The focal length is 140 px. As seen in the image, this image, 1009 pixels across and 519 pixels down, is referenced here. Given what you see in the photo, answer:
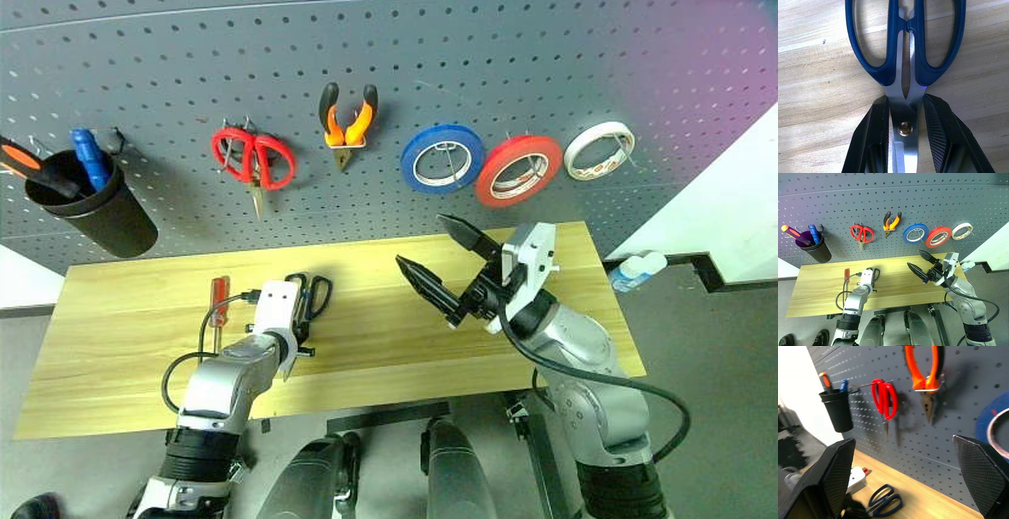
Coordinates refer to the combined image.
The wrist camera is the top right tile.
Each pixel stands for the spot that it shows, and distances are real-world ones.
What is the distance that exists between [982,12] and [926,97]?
0.081 m

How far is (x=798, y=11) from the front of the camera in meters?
0.113

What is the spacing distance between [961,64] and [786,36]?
0.458 feet

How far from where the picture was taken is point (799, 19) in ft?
0.371

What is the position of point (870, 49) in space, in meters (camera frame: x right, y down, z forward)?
(-0.016, -0.027, 0.105)

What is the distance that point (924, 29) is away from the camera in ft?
0.338

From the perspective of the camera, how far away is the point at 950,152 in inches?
2.43

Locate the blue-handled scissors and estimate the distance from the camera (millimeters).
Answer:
(904,54), 106 millimeters

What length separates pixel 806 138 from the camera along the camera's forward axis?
4.58 inches

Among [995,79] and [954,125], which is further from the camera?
[995,79]

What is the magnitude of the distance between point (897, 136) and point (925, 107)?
3.1 centimetres

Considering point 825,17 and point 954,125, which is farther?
point 825,17

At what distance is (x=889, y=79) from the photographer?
0.334 ft

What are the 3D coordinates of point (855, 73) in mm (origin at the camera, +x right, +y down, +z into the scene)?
(-29, -10, 111)

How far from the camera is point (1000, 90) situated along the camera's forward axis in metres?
0.106

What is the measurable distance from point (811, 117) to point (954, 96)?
0.378 feet

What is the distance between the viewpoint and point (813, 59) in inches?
4.47
